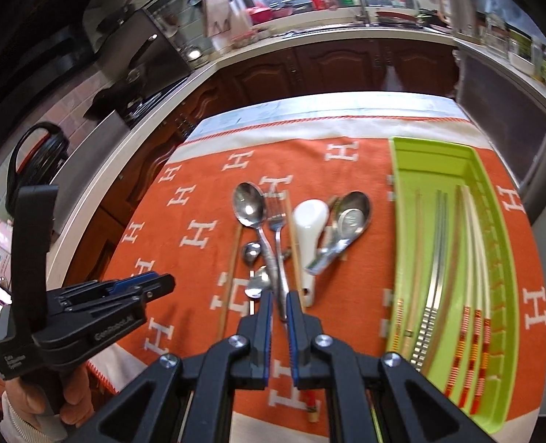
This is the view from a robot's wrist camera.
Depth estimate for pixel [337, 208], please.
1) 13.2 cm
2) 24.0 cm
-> 2
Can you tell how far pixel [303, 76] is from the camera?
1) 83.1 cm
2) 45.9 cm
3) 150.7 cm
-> 1
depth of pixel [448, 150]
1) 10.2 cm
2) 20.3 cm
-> 2
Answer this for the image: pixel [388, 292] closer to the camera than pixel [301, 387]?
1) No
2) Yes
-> 1
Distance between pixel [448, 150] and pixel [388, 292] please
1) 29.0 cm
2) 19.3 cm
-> 2
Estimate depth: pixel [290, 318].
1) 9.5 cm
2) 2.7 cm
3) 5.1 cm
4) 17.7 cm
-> 1
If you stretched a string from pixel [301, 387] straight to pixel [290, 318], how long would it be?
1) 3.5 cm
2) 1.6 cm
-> 1
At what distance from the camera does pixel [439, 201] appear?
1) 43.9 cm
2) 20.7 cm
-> 2
